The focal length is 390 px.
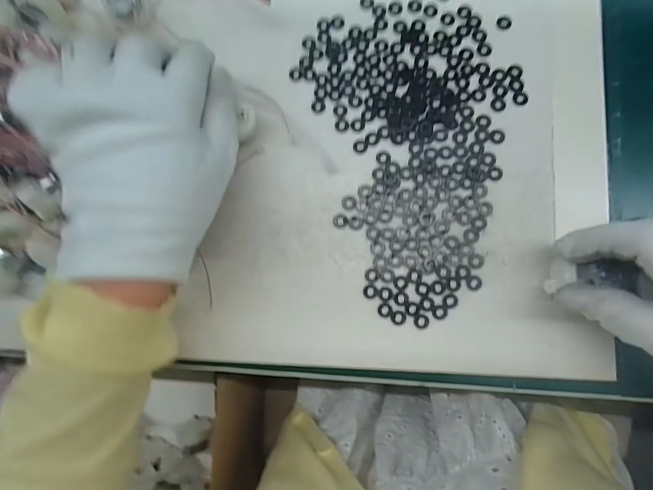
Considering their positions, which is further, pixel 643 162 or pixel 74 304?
pixel 643 162

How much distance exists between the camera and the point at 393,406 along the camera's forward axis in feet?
1.119

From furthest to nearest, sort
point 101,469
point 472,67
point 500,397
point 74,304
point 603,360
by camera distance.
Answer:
point 500,397, point 472,67, point 603,360, point 101,469, point 74,304

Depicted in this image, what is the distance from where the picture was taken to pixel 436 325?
255mm

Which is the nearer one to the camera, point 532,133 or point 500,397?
point 532,133

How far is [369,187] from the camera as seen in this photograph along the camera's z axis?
272 mm

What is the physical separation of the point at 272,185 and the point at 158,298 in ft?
0.372

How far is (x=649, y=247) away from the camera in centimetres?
18.6

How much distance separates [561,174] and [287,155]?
0.191 meters

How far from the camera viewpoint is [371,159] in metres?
0.274

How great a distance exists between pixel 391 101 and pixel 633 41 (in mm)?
172

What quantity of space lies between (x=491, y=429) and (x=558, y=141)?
201 millimetres

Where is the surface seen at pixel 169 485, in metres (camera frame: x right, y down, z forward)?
(-0.156, 0.240, 0.396)

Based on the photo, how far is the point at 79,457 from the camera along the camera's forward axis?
0.207 metres

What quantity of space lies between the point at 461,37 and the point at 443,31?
0.047 ft

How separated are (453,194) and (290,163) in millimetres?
118

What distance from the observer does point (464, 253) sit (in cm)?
25.6

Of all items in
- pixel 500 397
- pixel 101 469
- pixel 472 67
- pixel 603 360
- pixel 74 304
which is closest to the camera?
pixel 74 304

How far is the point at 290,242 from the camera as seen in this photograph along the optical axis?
274mm

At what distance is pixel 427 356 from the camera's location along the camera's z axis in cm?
25.4

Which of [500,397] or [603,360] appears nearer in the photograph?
[603,360]

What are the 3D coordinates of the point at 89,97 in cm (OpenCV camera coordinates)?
(-11.8, -7.4, 20.0)

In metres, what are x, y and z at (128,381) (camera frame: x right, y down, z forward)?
(-0.108, 0.075, 0.220)
